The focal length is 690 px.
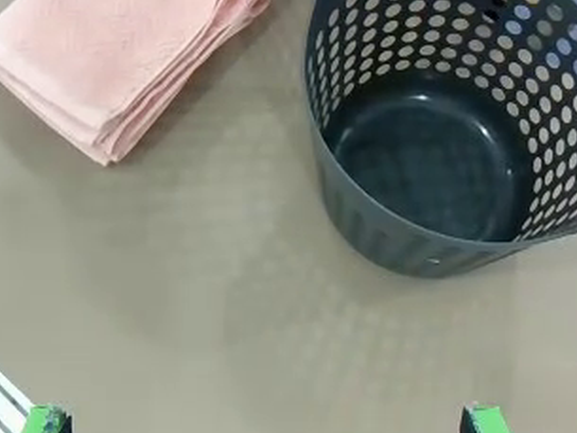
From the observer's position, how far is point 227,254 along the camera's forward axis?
61.4cm

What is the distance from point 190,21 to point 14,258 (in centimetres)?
27.7

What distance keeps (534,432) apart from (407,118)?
320mm

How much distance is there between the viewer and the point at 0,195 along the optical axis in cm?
62.4

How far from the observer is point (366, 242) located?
56.0 cm

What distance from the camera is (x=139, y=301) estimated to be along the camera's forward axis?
1.962 feet

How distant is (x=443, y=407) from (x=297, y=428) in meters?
0.129

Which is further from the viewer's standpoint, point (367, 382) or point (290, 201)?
point (290, 201)

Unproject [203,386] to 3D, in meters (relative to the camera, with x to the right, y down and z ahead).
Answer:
(-0.073, 0.147, 0.578)

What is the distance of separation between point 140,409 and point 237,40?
0.372 m

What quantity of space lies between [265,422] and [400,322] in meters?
0.147

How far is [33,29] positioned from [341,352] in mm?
423

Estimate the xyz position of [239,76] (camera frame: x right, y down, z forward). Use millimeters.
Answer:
(-48, -139, 669)

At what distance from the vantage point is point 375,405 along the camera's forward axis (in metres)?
0.577

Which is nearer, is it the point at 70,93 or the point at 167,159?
the point at 70,93

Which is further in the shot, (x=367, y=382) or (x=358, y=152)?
(x=358, y=152)

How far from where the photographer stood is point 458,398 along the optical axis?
581 millimetres

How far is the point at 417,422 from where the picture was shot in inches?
22.58

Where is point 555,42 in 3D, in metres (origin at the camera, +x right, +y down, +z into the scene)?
(0.221, -0.143, 0.526)

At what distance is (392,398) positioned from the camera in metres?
0.580

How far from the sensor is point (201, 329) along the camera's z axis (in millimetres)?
593
